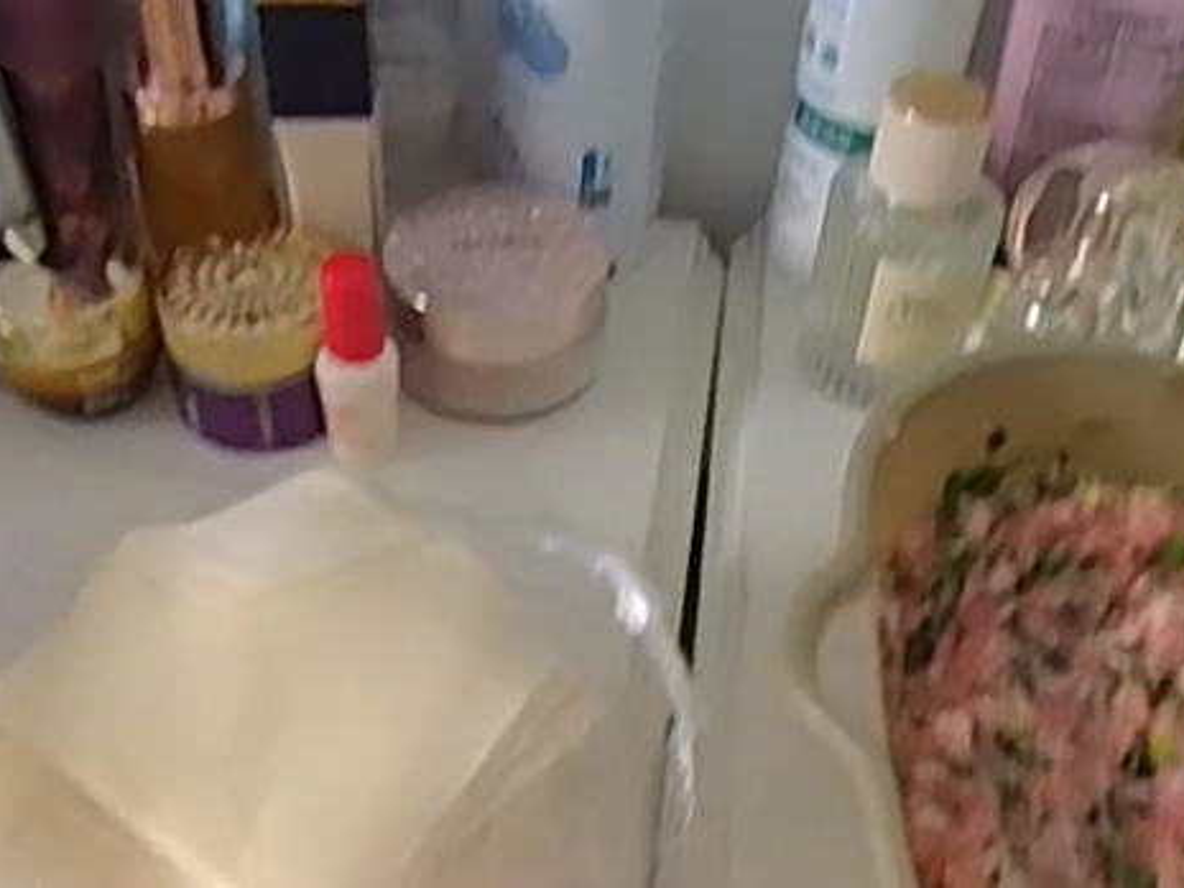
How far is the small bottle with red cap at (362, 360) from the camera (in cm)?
44.6
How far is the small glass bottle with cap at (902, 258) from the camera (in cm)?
46.1
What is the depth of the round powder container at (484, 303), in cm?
49.2
